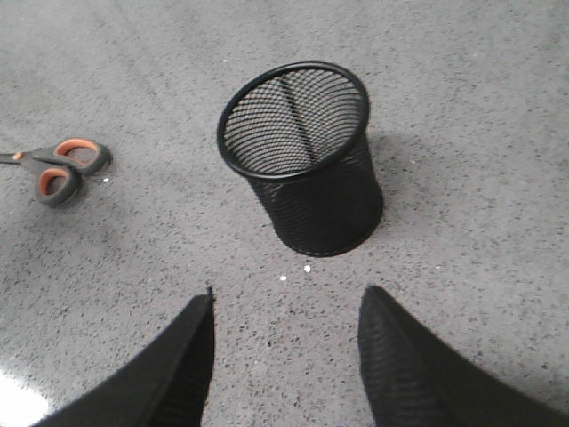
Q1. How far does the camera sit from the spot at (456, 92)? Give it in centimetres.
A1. about 34.7cm

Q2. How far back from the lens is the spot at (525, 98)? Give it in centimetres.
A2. about 32.4cm

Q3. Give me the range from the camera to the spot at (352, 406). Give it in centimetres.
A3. about 24.2cm

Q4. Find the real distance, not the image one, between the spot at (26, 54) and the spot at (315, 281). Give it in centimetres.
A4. about 57.0cm

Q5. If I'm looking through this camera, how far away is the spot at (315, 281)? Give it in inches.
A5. about 11.5in

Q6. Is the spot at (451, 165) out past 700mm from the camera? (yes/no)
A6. no

